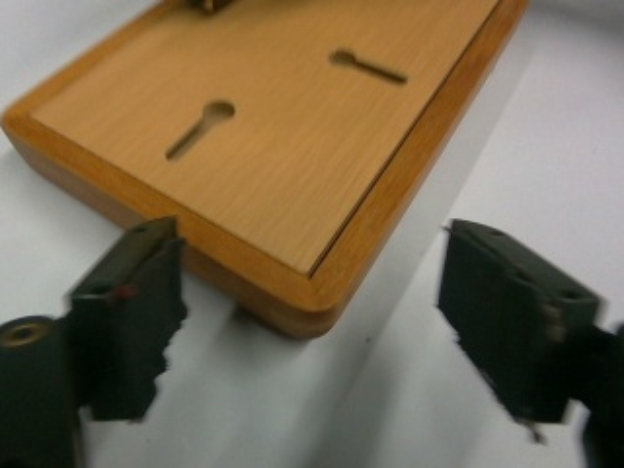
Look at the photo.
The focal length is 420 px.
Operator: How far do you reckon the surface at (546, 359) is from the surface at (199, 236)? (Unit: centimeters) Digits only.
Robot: 8.0
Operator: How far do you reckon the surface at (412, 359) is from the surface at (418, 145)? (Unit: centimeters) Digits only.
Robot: 6.4
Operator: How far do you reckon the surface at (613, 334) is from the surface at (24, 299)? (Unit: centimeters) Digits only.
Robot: 13.9
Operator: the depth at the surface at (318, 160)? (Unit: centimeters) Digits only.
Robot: 12.9
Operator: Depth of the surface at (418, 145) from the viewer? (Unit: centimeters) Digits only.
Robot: 13.5
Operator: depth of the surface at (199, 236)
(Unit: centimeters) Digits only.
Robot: 11.0
